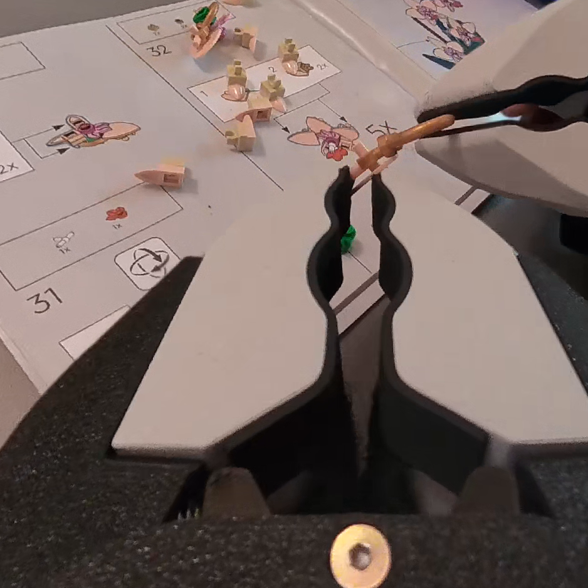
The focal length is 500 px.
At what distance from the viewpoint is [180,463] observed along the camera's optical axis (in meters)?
0.07

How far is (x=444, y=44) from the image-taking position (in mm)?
272

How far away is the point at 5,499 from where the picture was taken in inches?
2.71

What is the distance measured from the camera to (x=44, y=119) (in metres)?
0.19

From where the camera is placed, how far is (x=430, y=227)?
3.89 inches

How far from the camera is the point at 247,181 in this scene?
7.56 inches

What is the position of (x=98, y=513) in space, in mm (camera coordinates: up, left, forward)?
(-23, 21, 66)

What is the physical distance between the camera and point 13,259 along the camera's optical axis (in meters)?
0.16

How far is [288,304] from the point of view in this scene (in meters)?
0.09

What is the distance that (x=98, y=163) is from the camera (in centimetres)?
18.2
